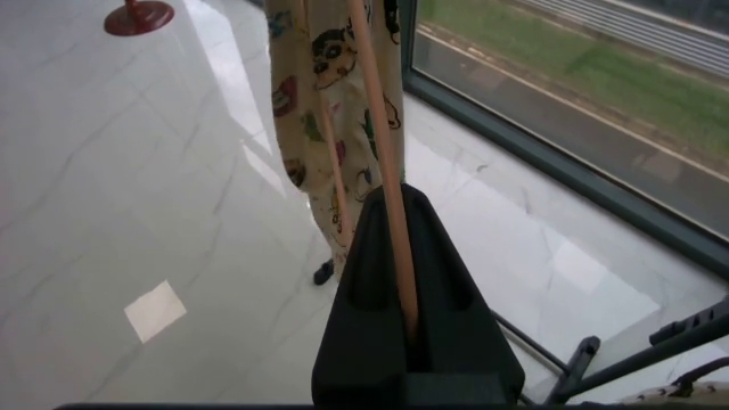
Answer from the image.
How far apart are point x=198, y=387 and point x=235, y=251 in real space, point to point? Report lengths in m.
0.45 m.
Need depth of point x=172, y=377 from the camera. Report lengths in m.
1.07 m.
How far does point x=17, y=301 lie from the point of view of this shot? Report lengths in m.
1.20 m.
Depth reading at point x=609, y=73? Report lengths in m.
1.14 m.
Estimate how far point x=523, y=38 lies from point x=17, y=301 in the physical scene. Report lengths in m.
1.93 m.
